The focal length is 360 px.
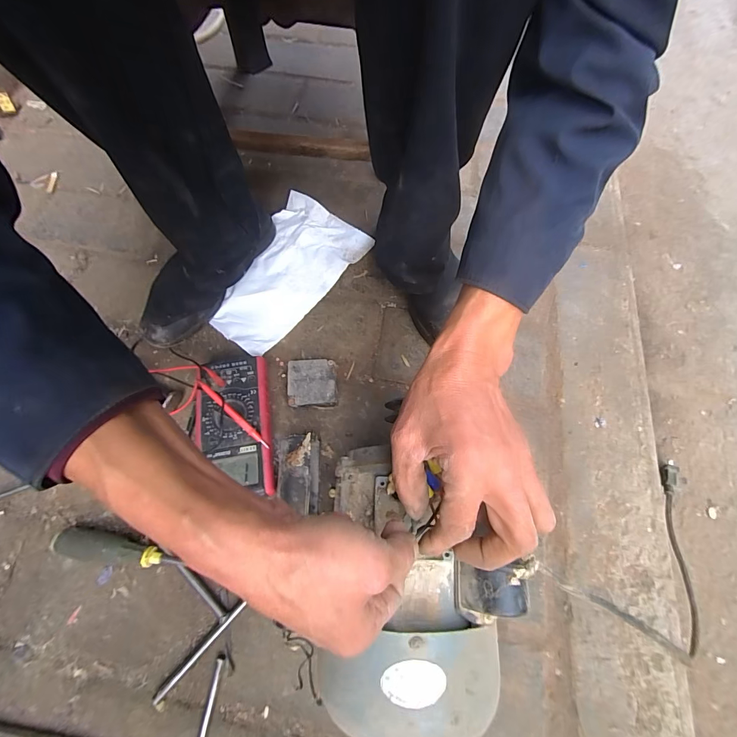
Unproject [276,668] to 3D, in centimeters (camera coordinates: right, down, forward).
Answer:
(-9.7, 31.5, 37.8)

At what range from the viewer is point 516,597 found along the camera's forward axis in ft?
0.832

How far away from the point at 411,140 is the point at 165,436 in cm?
26.8

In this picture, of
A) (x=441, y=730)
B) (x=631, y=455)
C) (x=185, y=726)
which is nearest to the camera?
(x=441, y=730)

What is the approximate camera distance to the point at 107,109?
0.230 metres

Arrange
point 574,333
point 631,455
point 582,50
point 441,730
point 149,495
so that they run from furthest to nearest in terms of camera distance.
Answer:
point 574,333, point 631,455, point 441,730, point 582,50, point 149,495

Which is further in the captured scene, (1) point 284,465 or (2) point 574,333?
(2) point 574,333

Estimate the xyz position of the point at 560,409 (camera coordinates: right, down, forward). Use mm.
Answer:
(261, 56, 489)

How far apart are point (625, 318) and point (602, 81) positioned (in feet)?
1.349

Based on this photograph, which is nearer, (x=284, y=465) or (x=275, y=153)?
(x=284, y=465)

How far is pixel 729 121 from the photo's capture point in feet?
3.351

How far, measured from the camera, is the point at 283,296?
0.552 m

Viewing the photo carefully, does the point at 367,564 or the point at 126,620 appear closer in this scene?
the point at 367,564

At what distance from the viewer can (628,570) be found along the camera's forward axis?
0.408 meters

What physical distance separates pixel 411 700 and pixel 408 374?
33.4 cm

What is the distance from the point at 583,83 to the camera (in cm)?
22.3

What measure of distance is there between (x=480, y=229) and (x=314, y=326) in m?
0.309

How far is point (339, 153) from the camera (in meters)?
0.621

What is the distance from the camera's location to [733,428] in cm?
64.4

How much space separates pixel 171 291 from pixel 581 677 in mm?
669

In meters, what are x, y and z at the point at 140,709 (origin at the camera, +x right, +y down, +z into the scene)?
(-0.234, 0.350, 0.369)

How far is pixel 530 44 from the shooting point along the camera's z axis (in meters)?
0.239

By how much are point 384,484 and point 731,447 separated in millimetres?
704
